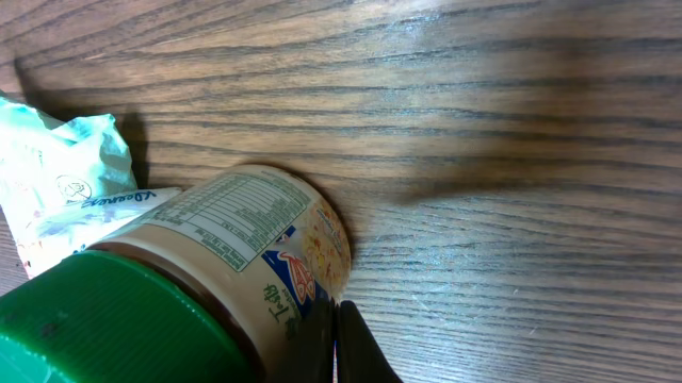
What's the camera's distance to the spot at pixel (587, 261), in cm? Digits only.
9.9
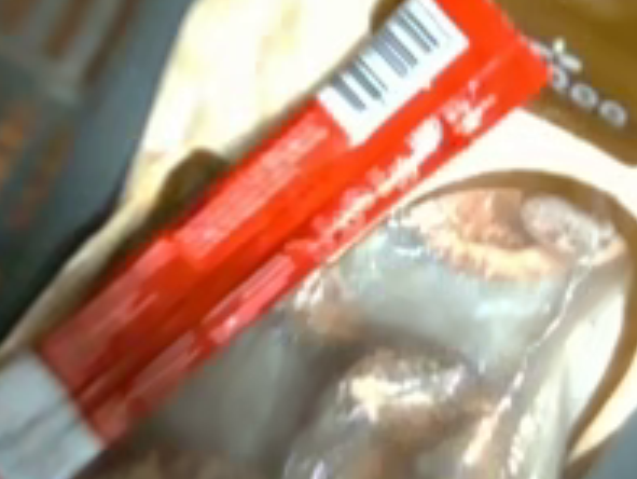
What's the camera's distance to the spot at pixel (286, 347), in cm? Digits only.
23.8
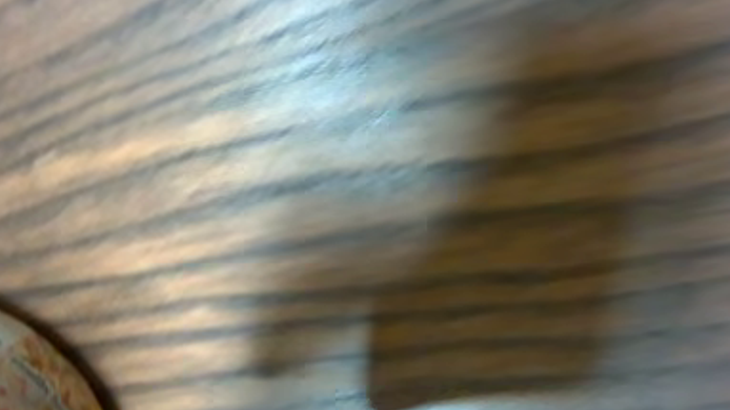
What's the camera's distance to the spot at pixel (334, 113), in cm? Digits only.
9.2
